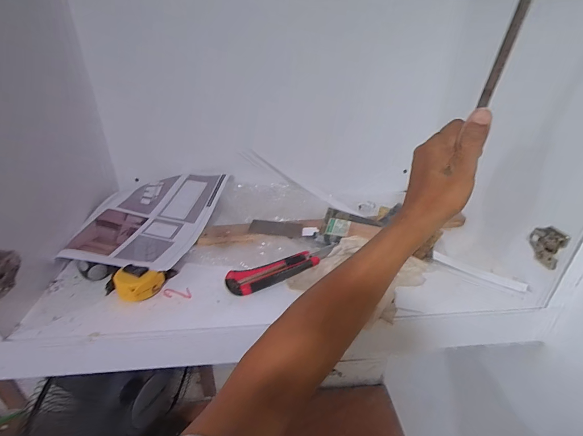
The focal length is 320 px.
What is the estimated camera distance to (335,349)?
0.344m

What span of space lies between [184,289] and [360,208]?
0.401m

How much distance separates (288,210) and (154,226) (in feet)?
0.832

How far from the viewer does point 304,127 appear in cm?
73.0

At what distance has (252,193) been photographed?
26.70 inches

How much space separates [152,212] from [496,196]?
0.597 meters

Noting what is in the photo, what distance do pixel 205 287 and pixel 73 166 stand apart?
0.319 m

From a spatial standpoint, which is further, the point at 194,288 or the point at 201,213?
the point at 201,213

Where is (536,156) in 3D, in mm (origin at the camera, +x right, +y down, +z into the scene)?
(345, -86, 450)

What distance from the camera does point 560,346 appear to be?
0.449m

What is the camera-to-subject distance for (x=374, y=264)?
1.130 ft

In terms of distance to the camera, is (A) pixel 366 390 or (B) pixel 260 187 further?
(A) pixel 366 390

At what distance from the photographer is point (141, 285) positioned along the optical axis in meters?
0.428

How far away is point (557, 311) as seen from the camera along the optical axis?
1.467 ft

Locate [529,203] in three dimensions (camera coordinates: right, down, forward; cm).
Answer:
(34.9, -2.1, 46.7)

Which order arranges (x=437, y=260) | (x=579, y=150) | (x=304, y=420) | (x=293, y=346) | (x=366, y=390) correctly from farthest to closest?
(x=366, y=390)
(x=304, y=420)
(x=437, y=260)
(x=579, y=150)
(x=293, y=346)

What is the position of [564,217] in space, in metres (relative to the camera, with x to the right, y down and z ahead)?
(0.363, 0.000, 0.424)

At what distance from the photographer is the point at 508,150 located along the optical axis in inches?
19.11

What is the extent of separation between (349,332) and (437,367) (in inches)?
21.12

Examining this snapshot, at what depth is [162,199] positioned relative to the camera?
0.623m

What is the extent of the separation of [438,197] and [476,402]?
1.765ft

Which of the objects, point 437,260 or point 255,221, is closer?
point 437,260

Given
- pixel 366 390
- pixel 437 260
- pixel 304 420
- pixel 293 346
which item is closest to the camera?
pixel 293 346
